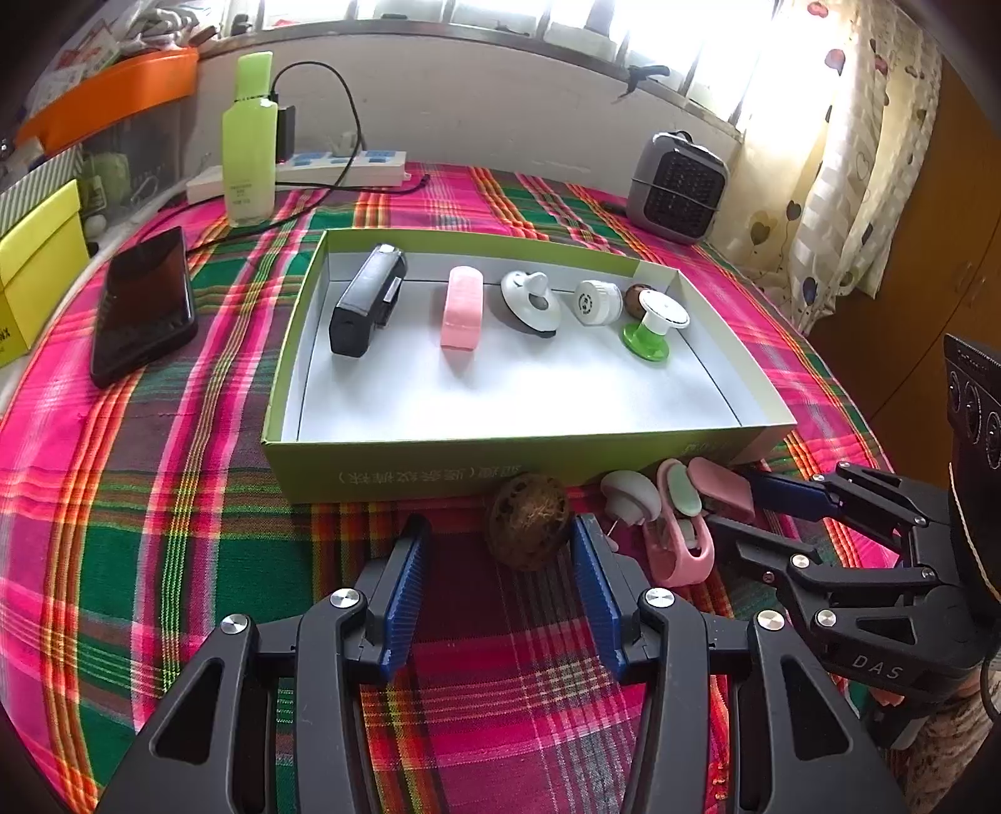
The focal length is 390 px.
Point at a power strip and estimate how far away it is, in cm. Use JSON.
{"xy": [351, 163], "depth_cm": 30.6}
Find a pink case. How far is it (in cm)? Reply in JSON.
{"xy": [461, 307], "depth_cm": 17.3}
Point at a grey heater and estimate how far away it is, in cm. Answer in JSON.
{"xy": [678, 185], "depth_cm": 35.2}
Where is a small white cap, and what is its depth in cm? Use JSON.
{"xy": [597, 302], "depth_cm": 20.9}
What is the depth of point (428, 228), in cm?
27.3
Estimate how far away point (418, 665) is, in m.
0.100
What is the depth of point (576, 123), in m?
0.466
